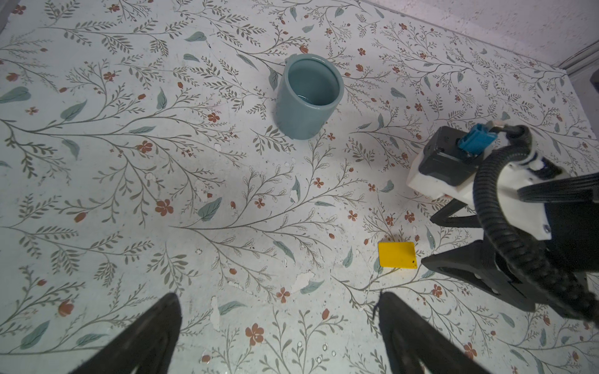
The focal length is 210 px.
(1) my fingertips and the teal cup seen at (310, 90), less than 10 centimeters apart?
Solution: No.
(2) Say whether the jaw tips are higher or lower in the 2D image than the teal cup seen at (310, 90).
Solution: Lower.
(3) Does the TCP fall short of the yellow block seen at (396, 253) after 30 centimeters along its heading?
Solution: No.
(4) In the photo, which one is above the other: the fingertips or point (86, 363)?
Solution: The fingertips.
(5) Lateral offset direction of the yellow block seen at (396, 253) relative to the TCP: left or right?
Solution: Right.
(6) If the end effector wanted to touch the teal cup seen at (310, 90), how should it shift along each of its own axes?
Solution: Right 4.5 centimeters, then up 6.6 centimeters, then forward 26.5 centimeters.
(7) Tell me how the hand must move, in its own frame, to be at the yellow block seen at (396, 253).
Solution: Right 15.2 centimeters, then down 11.1 centimeters, then forward 14.5 centimeters.
